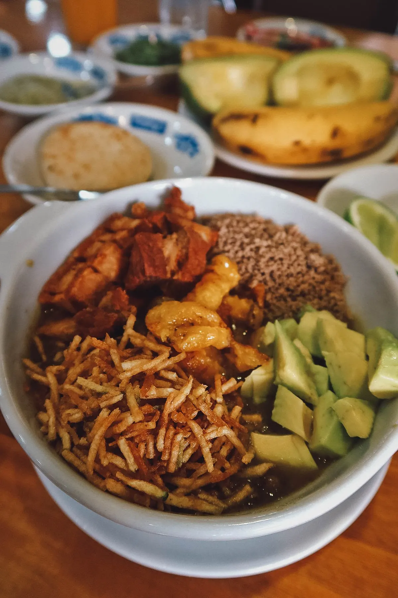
The white ceramic bowl at column 292, row 27 lies at a distance from the shredded fried potato at column 144, row 423 of about 616 mm.
From one end to the other, the white ceramic bowl at column 292, row 27 is roughly 136 mm.
Depth-wise, of the shredded fried potato and the blue rimmed plate at column 135, row 33, the nearer is the shredded fried potato.
In real life, the blue rimmed plate at column 135, row 33 is about 131 mm long.
